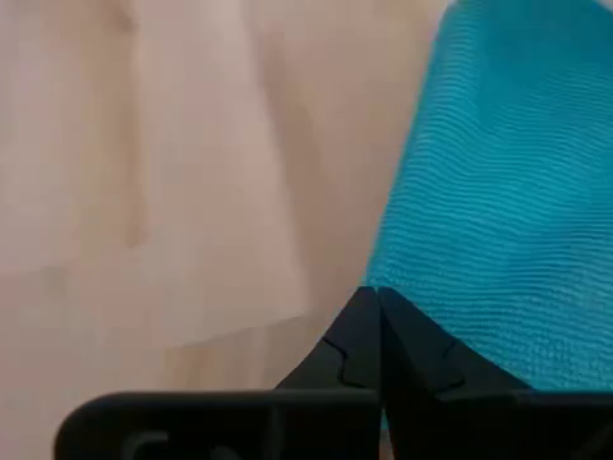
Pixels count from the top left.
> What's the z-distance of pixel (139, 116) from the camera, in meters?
0.157 m
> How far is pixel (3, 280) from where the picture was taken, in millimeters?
132 mm
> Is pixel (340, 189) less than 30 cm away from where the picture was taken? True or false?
true
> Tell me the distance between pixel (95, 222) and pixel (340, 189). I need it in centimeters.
7.9 cm
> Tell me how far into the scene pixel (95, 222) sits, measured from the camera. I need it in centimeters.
13.8 cm
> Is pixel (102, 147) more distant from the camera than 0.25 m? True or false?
false
